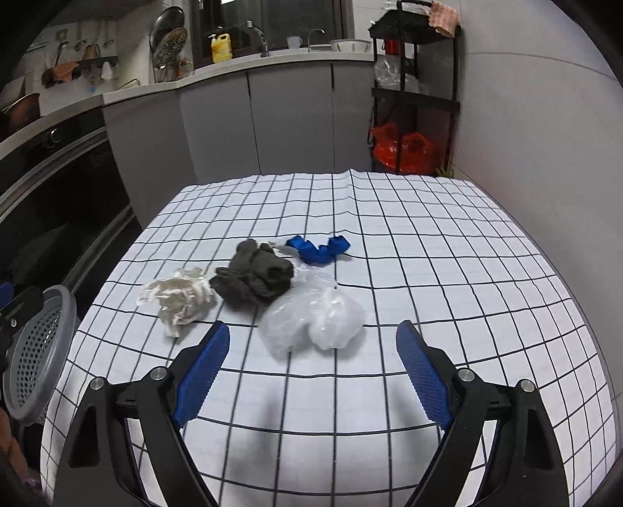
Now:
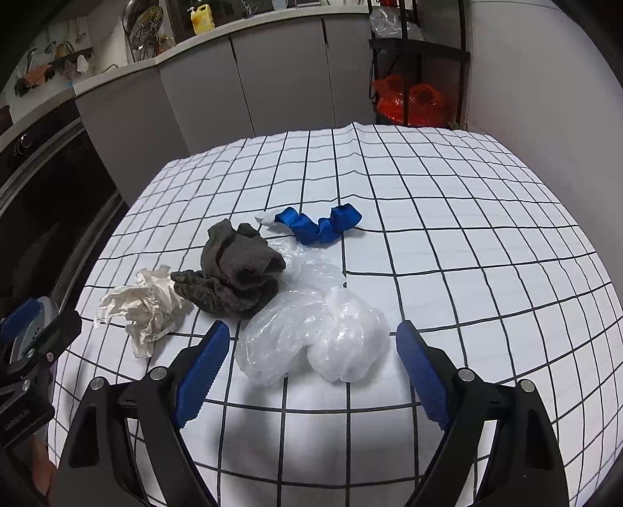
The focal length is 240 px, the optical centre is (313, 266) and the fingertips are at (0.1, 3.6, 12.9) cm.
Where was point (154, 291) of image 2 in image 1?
[192, 284]
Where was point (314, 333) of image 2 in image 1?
[314, 312]
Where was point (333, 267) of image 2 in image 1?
[329, 275]
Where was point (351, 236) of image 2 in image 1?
[342, 259]
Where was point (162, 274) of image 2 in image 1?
[195, 274]
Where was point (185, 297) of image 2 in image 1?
[218, 290]
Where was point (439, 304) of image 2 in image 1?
[404, 308]
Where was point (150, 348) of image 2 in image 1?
[178, 330]
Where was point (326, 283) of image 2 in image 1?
[323, 284]
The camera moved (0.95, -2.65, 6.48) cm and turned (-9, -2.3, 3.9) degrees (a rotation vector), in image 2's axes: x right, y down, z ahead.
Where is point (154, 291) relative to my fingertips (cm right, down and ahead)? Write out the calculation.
Match in image 1: (192, 284)
Lens distortion: too large to triangulate
Estimated depth ≈ 14.6 cm
Right of the camera ≈ -11.5 cm
Down from the camera ≈ 1.8 cm
From the fingertips = (right, down, depth) - fingertips = (-11.5, 1.8, 14.6) - (0.1, 3.6, 12.9) = (-11.6, -1.8, 1.7) cm
Between the fingers? no
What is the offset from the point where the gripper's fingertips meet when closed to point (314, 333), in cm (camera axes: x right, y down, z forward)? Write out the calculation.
Match in image 1: (314, 312)
Lens distortion: small
With the camera's turn undone = (314, 312) rotated by (9, 2.3, -3.9) degrees = (325, 273)
Parallax in y = 273 - 333 = -60 px
Pixels from centre = 273 - 266 = 7 px
Depth = (focal length × move down - pixels from centre × move ahead) / parallax = (240 × (-2.65) - 7 × 6.48) / (-60) = (-636 - 45.36) / (-60) = -681.36 / (-60) = 11.4 cm
Right of the camera = (x - centre x) × depth / focal length = (314 - 313) × 11.4 / 240 = 0.0 cm
Down from the camera = (y - centre y) × depth / focal length = (333 - 266) × 11.4 / 240 = 3.2 cm
From the fingertips = (right, down, depth) - fingertips = (0.0, 3.2, 11.4) - (0.1, 3.6, 12.9) = (-0.1, -0.4, -1.5) cm
Between the fingers? yes
